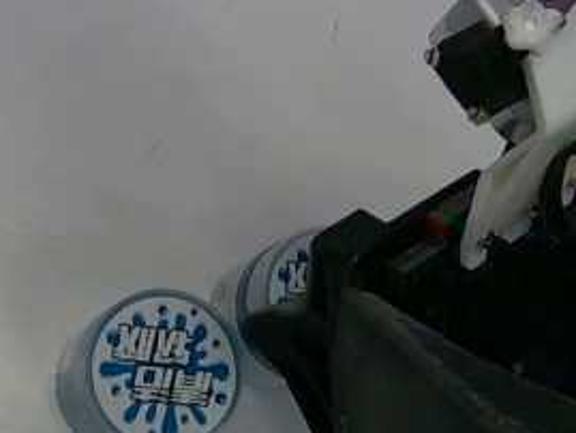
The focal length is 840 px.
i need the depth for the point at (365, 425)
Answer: Looks like 13.3 cm.
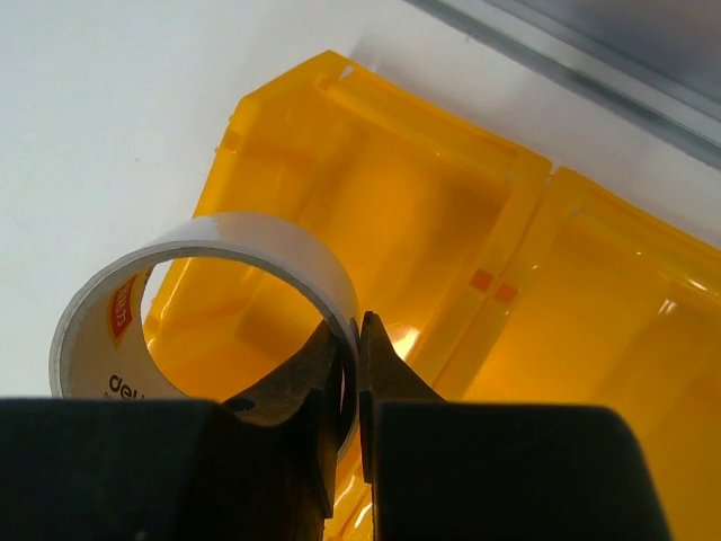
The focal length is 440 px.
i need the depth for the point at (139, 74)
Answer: Looks like 26.8 cm.
